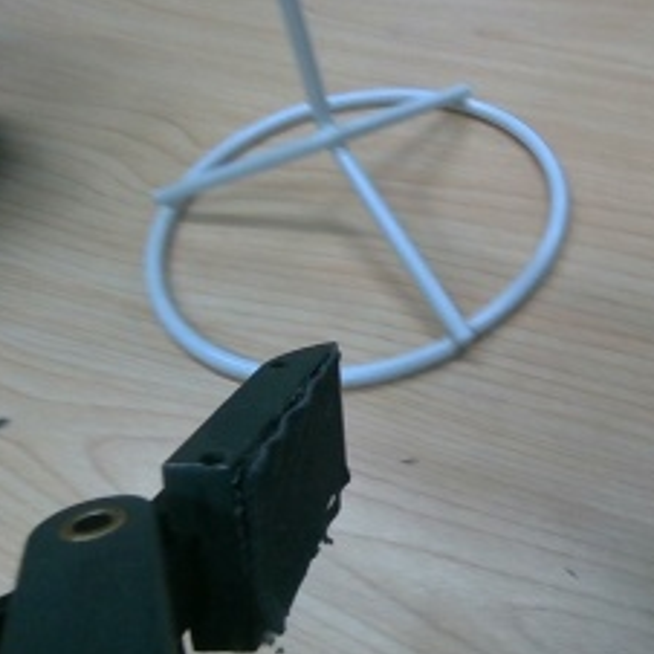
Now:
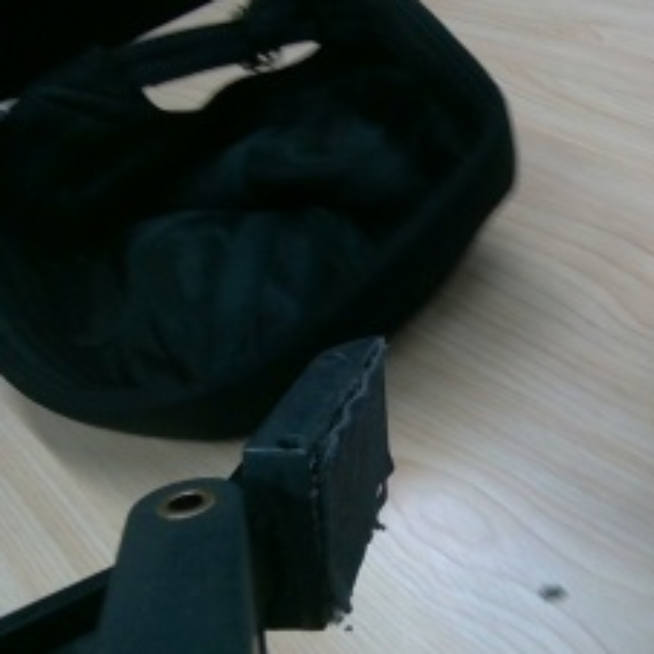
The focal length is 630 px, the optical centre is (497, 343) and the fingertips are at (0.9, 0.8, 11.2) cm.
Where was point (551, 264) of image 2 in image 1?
[68, 148]
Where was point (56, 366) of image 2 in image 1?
out of view
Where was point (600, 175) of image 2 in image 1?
[122, 61]
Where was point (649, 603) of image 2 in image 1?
[88, 410]
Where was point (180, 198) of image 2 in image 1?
out of view
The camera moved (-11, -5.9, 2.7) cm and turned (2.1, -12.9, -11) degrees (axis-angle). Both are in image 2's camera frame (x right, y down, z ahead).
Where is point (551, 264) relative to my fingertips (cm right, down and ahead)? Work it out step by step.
In image 1: (68, 148)
Lens distortion: small
Without the rotation = (68, 148) rotated by (-2.1, 12.9, 11) degrees = (289, 136)
Disparity in x = 289 - 551 = -262 px
Pixels from centre = 289 - 497 = -208 px
Depth = (focal length × move right - pixels from centre × move ahead) / disparity = (630 × (-11) - (-208) × 2.7) / (-262) = (-6930 - (-561.6)) / (-262) = -6368.4 / (-262) = 24.3 cm
Right of the camera = (x - centre x) × depth / focal length = (551 - 497) × 24.3 / 630 = 2.1 cm
Down from the camera = (y - centre y) × depth / focal length = (264 - 343) × 24.3 / 630 = -3.0 cm
From the fingertips = (right, down, depth) - fingertips = (2.1, -3.0, 24.3) - (0.9, 0.8, 11.2) = (1.2, -3.8, 13.1) cm
If I closed now, would that point be between the fingertips? no
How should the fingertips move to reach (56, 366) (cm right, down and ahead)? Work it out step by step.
In image 1: out of view, so can't triangulate
Depth by eye ≈ 20.9 cm
Right of the camera ≈ -14.8 cm
Down from the camera ≈ 0.8 cm
From the fingertips = (right, down, depth) - fingertips = (-14.8, 0.8, 20.9) - (0.9, 0.8, 11.2) = (-15.7, 0.0, 9.7) cm
If I closed now, would that point be between the fingertips? no
